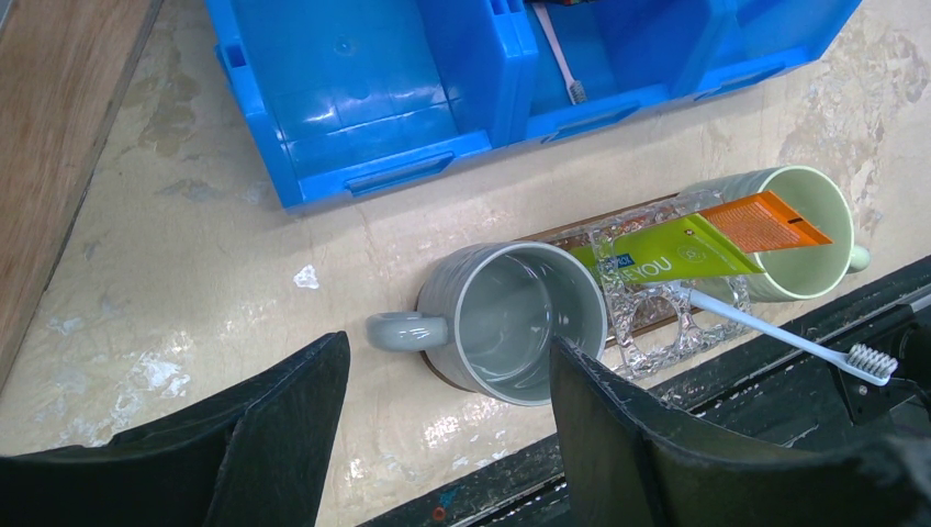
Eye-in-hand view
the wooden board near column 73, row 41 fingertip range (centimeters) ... 32.7
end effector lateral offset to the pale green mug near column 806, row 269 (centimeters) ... right: 25.4
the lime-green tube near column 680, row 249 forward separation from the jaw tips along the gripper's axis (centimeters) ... 8.5
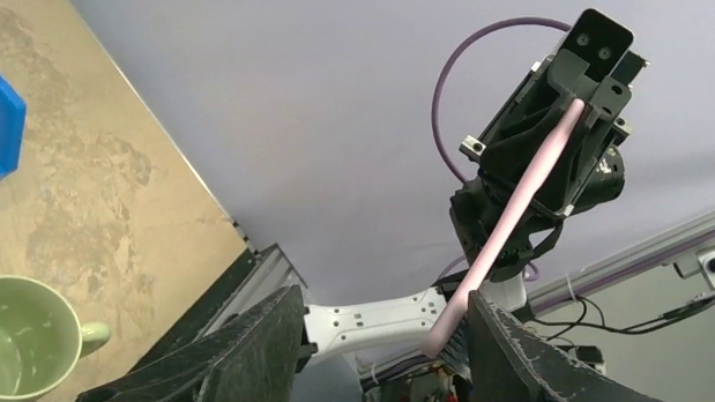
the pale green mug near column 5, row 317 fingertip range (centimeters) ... 40.1
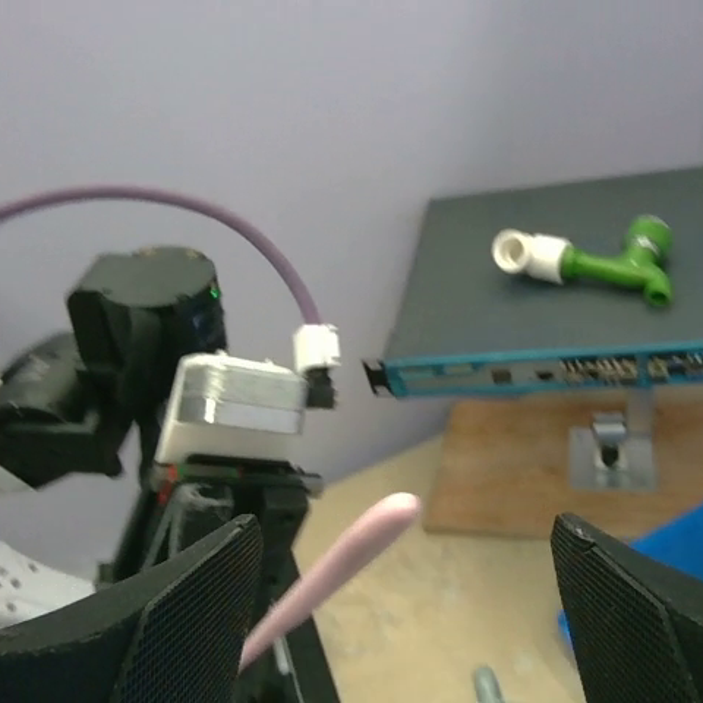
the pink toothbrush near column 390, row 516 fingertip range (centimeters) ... 3.4
